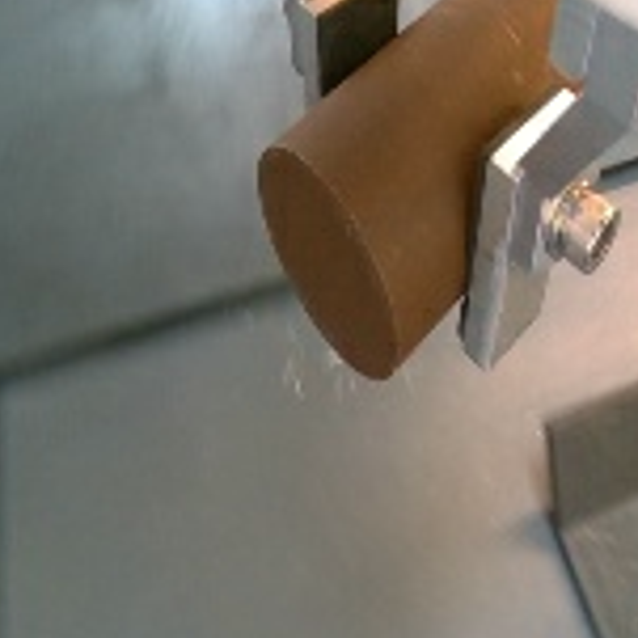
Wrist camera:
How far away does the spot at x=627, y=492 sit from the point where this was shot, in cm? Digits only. 29.0
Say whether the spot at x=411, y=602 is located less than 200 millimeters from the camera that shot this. No
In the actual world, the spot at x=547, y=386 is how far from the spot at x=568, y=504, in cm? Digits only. 5.9
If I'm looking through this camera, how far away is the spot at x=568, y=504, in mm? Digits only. 285
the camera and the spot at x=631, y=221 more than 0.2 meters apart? Yes
